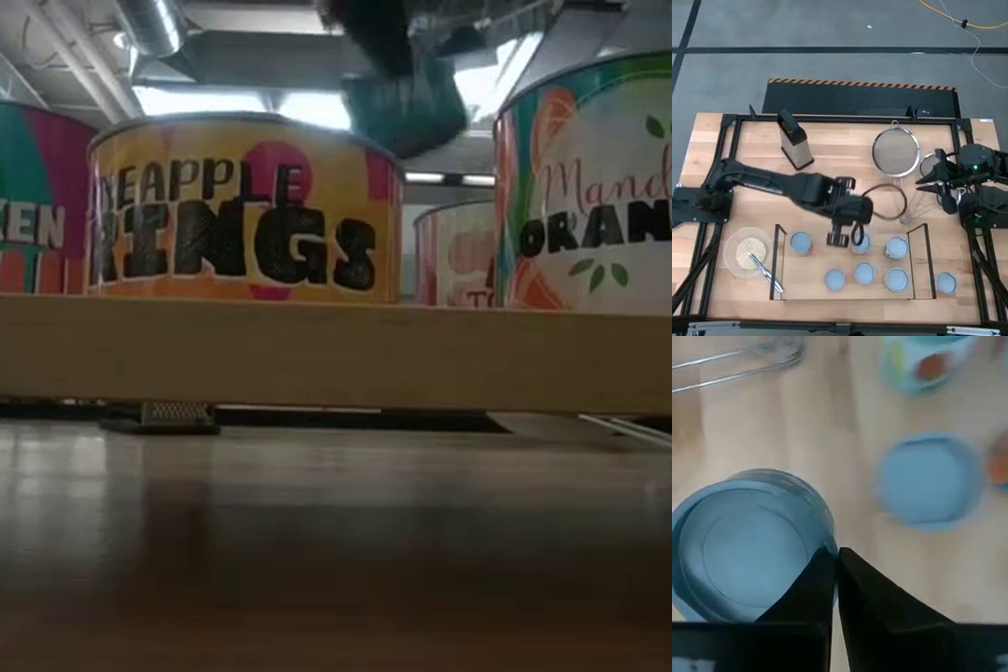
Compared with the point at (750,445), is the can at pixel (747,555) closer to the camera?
yes
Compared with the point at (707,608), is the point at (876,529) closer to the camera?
no
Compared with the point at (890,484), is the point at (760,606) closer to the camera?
yes
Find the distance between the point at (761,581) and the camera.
12 centimeters
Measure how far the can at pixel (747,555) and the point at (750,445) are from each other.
22 centimeters
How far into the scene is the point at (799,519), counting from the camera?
11 centimeters
